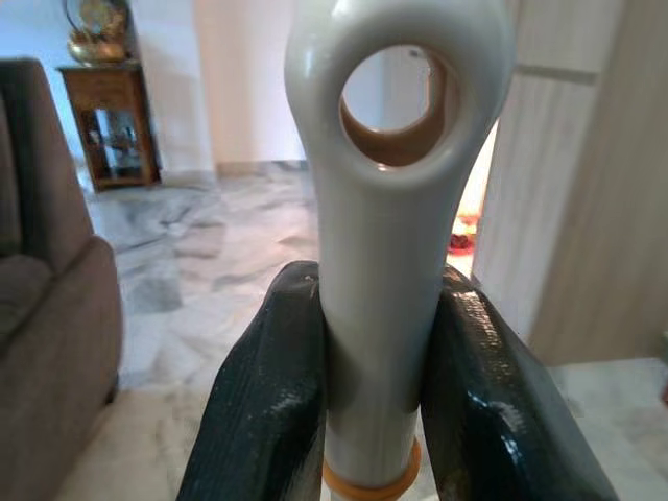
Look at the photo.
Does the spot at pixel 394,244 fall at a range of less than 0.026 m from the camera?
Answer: no
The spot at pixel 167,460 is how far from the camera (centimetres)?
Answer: Maybe 96.7 cm.
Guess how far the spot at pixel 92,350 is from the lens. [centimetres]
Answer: Around 88.6 cm.
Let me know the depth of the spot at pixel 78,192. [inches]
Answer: I'd estimate 35.5 in.
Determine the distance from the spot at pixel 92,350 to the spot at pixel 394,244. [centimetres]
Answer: Approximately 99.9 cm.
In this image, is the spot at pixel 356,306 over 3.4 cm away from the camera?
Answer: yes
